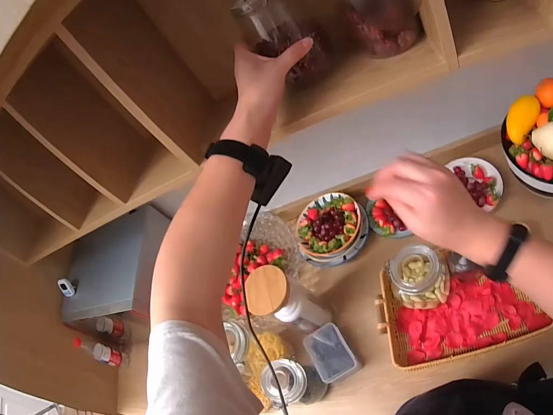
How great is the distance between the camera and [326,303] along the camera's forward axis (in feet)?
2.522

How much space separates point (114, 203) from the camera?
622 millimetres

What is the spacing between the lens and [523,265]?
29.1cm

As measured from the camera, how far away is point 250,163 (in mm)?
399

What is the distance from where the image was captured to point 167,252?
0.346 metres

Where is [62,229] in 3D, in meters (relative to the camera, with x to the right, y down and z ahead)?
(-0.542, 0.066, 0.719)

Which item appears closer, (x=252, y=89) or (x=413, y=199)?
(x=413, y=199)

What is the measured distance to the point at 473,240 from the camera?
0.318m

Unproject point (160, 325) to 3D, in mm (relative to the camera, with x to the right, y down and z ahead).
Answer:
(-120, 118, 312)

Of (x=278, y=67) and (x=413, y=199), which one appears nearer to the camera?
(x=413, y=199)

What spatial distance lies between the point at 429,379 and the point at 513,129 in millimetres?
534

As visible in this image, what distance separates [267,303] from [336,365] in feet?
0.756

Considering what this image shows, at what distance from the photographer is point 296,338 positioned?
77.2cm

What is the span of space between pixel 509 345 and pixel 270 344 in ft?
1.648

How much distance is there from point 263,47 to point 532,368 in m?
0.626

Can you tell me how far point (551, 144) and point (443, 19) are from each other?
340mm

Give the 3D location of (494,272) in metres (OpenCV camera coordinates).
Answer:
(0.240, 0.079, 0.313)

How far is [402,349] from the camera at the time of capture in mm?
627

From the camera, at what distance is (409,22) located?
38.4 centimetres

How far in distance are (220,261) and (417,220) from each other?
0.712ft
